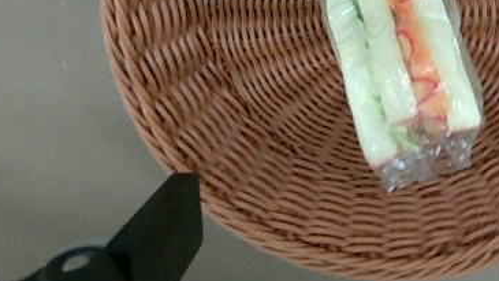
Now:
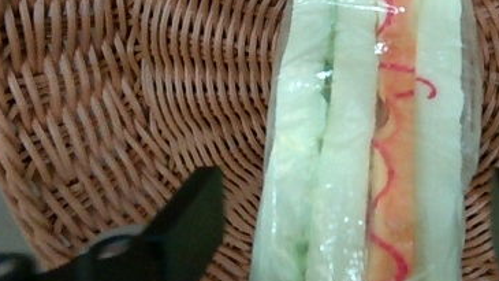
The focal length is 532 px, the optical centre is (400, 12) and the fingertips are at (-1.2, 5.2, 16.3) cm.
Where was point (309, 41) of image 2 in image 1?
out of view
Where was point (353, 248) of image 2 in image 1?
[404, 85]
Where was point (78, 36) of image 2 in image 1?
[186, 67]
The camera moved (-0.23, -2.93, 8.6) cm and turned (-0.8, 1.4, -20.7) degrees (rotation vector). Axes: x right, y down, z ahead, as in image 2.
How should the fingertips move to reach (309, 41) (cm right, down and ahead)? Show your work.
Match in image 1: out of view, so can't triangulate
Estimated depth ≈ 14.6 cm
Right of the camera = (x - centre x) * depth / focal length = (309 - 400) * 14.6 / 532 = -2.5 cm
Down from the camera = (y - centre y) * depth / focal length = (41 - 12) * 14.6 / 532 = 0.8 cm
From the fingertips = (right, down, depth) - fingertips = (-2.5, 0.8, 14.6) - (-1.2, 5.2, 16.3) = (-1.3, -4.4, -1.7) cm
Between the fingers? no
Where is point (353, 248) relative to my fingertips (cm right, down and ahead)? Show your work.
Match in image 1: (404, 85)
Lens distortion: small
With the camera's turn undone = (404, 85) rotated by (0.8, -1.4, 20.7) degrees = (367, 72)
Shift in y = 72 - 248 = -176 px
Pixels from centre = 72 - 12 = 60 px
Depth = (focal length * move down - pixels from centre * move ahead) / shift = (532 * (-2.93) - 60 * 8.6) / (-176) = (-1558.76 - 516) / (-176) = -2074.76 / (-176) = 11.8 cm
Right of the camera = (x - centre x) * depth / focal length = (353 - 400) * 11.8 / 532 = -1.0 cm
Down from the camera = (y - centre y) * depth / focal length = (248 - 12) * 11.8 / 532 = 5.2 cm
From the fingertips = (right, down, depth) - fingertips = (-1.0, 5.2, 11.8) - (-1.2, 5.2, 16.3) = (0.2, 0.0, -4.5) cm
Between the fingers? maybe
